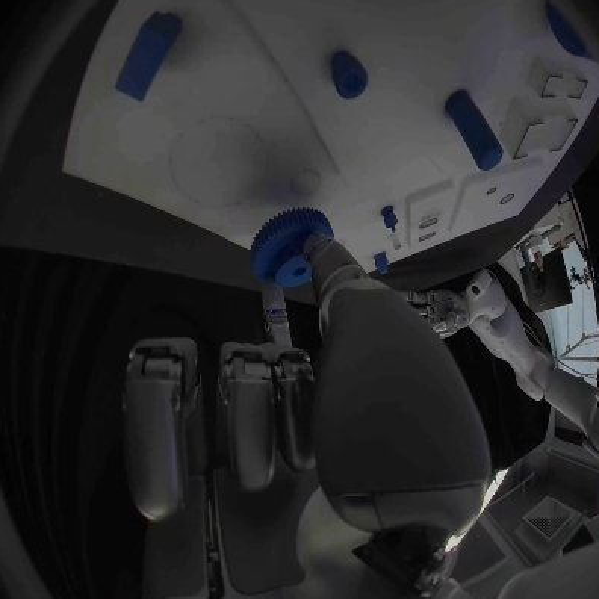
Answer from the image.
1. Nearer to camera: point (x=192, y=274), or point (x=236, y=142)?
Point (x=236, y=142)
2. what depth is point (x=380, y=105) at
8.2 centimeters
3. Determine the additional camera distance of point (x=466, y=319) over point (x=433, y=155).
22.0 centimeters
